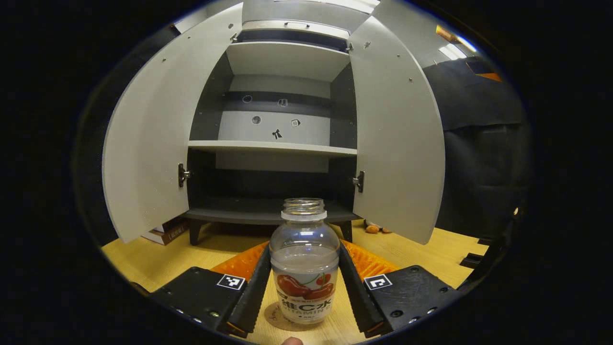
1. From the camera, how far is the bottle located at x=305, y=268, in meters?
0.091 m
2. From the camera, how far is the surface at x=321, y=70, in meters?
0.521 m
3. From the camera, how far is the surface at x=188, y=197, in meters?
0.301 m
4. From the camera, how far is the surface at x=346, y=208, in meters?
0.451 m
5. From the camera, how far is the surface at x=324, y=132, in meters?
0.655 m
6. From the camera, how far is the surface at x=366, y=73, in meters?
0.326 m
